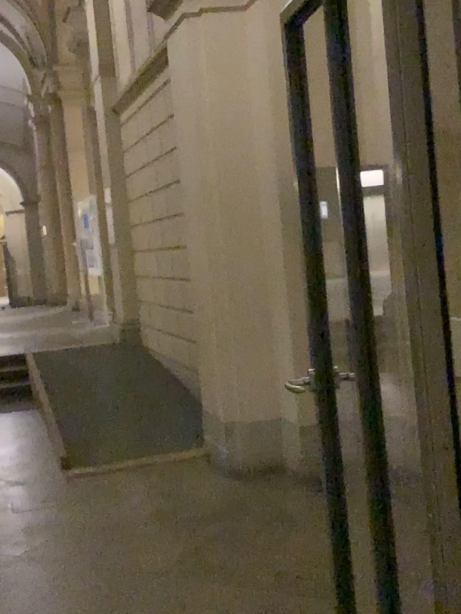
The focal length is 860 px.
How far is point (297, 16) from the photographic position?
81.9 inches

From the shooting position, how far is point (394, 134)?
1.74 m

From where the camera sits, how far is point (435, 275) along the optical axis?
172 centimetres

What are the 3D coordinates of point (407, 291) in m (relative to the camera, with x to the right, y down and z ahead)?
(0.36, -0.03, 1.79)

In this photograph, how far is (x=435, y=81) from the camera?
5.55 ft

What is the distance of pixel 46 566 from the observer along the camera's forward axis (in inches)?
158

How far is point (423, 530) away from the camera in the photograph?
1942 mm

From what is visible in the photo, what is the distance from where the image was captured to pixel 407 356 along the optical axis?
1878 millimetres

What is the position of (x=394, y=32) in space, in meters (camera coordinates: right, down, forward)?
(0.32, -0.53, 1.68)

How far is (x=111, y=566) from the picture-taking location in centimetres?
397

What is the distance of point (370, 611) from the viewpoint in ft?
7.48
